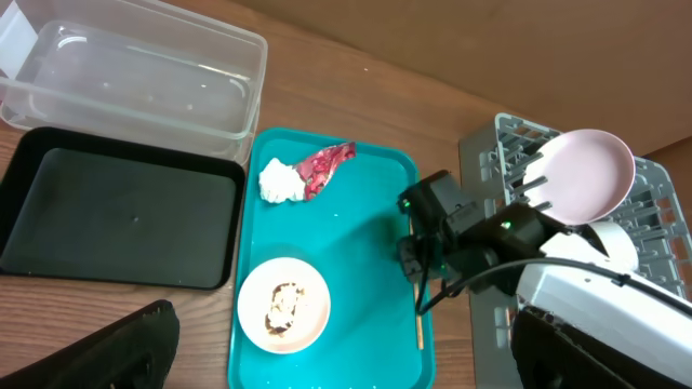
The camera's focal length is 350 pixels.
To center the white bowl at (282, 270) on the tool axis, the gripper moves 8.8 centimetres to the left and 23.2 centimetres down.
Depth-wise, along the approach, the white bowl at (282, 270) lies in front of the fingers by 31.7 centimetres.
